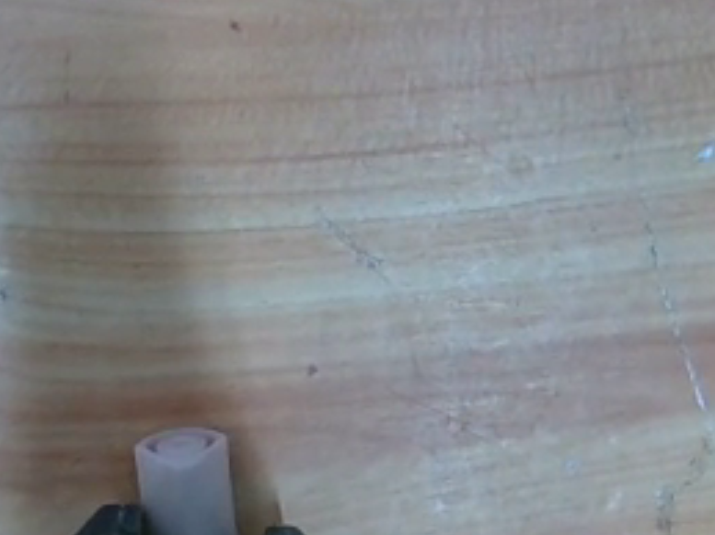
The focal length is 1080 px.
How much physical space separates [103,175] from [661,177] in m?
0.072

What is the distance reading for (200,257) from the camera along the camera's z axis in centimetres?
13.9

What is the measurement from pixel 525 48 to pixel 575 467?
0.189 feet

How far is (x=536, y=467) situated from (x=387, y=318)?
3.1cm

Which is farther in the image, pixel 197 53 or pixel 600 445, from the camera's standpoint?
pixel 600 445

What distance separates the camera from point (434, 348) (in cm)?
14.7

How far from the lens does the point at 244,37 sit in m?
0.134

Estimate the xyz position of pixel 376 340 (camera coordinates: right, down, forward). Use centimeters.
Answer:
(0.2, 1.0, 14.5)

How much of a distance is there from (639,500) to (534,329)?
3.1cm

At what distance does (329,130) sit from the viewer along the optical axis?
138 millimetres

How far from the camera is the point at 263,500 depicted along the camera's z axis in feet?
0.484

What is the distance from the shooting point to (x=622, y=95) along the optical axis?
14.4 centimetres

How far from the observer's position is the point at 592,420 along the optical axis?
0.154 metres

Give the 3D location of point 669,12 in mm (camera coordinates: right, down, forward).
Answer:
(37, -31, 143)

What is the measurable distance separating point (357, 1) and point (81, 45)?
1.32 inches

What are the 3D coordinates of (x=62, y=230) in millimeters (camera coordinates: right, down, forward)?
(-37, -5, 134)

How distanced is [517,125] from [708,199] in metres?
0.028

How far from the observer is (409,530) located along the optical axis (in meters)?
0.152

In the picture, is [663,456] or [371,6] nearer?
[371,6]

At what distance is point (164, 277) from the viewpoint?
0.138 m
